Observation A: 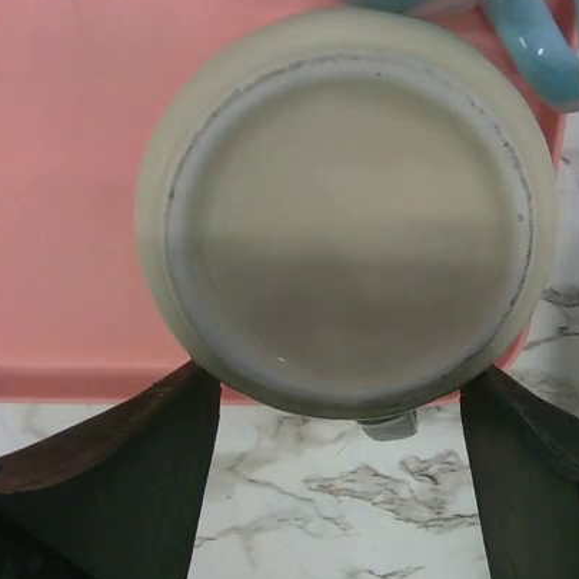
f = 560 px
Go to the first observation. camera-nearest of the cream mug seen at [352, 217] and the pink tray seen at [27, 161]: the cream mug
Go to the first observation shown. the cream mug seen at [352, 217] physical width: 0.079 m
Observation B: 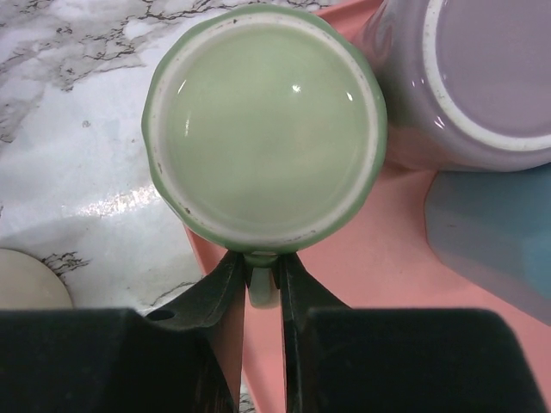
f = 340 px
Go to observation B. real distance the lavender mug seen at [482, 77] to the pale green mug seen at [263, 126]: 0.071 m
